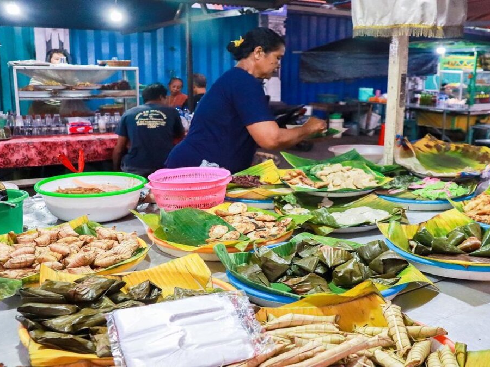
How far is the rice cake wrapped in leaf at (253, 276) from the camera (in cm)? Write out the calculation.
Edges: (236, 267), (270, 283)
True span ≈ 11.9 cm
Span in pixels = √((270 - 236)² + (283 - 267)²) = 38 px
Focal length ≈ 490 px
Distance from the camera = focal length × true span / span in pixels = 490 × 11.9 / 38 = 153.4 cm
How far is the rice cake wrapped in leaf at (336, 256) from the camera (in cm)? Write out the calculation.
Edges: (317, 255), (352, 255)
True span ≈ 11.7 cm
Span in pixels = 352 - 317 = 35 px
Distance from the camera = focal length × true span / span in pixels = 490 × 11.7 / 35 = 163.8 cm
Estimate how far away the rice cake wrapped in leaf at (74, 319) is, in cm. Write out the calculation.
Edges: (44, 326), (106, 309)
True span ≈ 15.2 cm
Span in pixels = √((106 - 44)² + (326 - 309)²) = 64 px
Distance from the camera = focal length × true span / span in pixels = 490 × 15.2 / 64 = 116.4 cm
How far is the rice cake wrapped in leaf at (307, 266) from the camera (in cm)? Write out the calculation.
Edges: (293, 264), (318, 264)
True span ≈ 8.1 cm
Span in pixels = 318 - 293 = 25 px
Distance from the camera = focal length × true span / span in pixels = 490 × 8.1 / 25 = 158.8 cm
